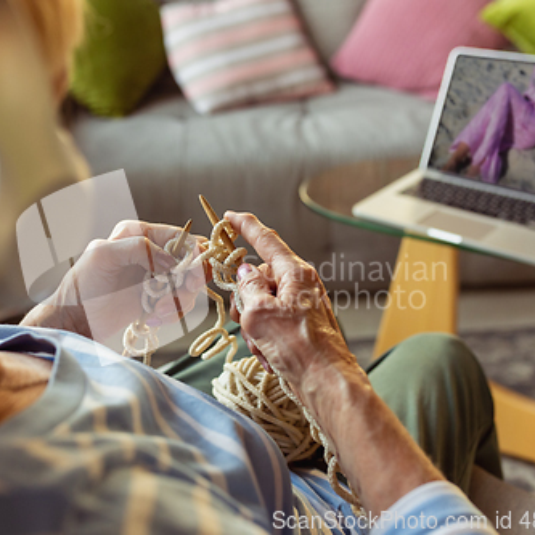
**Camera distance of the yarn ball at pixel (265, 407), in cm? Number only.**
84.2

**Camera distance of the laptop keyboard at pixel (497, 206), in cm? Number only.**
124.5

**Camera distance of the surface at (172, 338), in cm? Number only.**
85.3

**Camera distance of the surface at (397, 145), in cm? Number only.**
149.2

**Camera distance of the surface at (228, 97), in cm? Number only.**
173.5

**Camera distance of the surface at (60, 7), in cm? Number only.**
52.3

